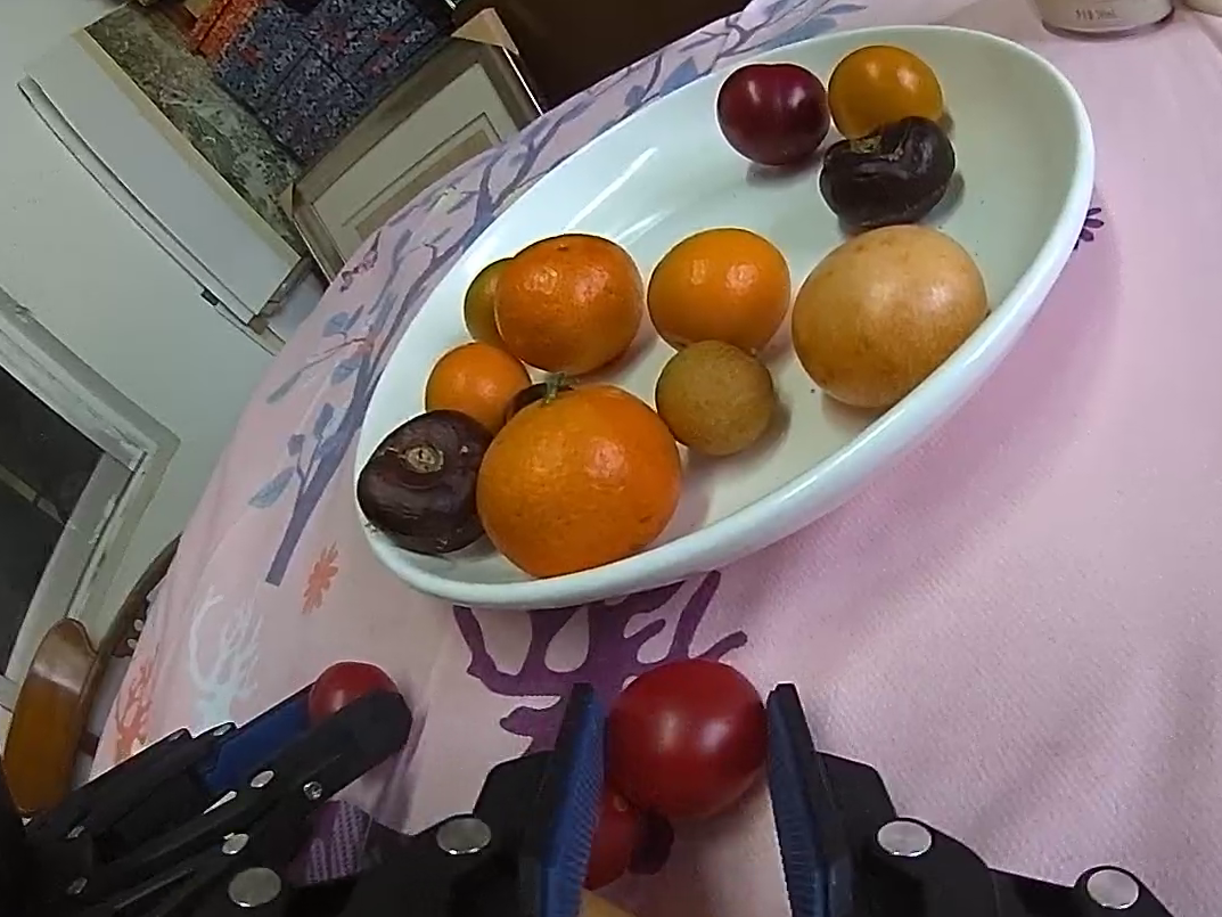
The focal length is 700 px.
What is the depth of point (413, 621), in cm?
21.8
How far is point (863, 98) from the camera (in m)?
0.186
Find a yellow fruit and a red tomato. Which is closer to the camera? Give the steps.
Yellow fruit: at (716, 396), depth: about 15.4 cm
Red tomato: at (685, 736), depth: about 11.8 cm
Comparison: 11.8 < 15.4
Answer: red tomato
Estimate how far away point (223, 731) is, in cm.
17.6
